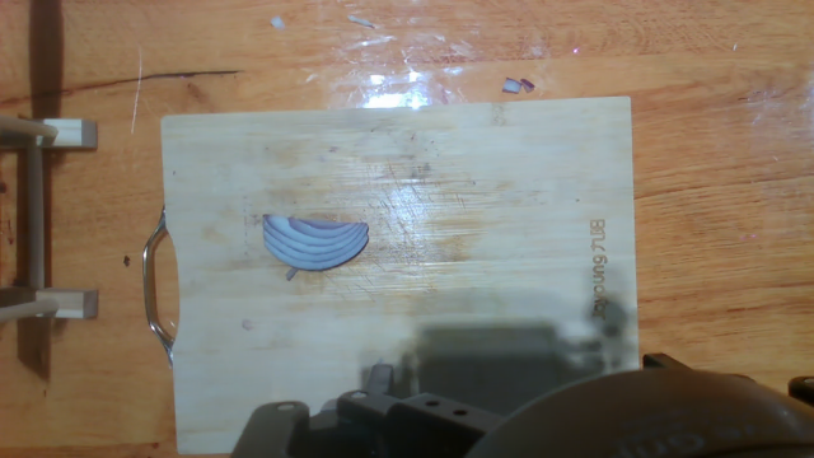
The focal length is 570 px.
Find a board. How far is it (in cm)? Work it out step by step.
Location: (481, 298)
Edges: (179, 285), (635, 266)
Size in the image = √((635 - 179)² + (285 - 266)²) = 456 px
Actual size ≈ 32.5 cm
Distance = focal length × actual size / size in the image = 570 × 32.5 / 456 = 40.6 cm
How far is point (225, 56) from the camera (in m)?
0.423
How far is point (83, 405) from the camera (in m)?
0.429
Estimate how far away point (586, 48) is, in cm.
42.0
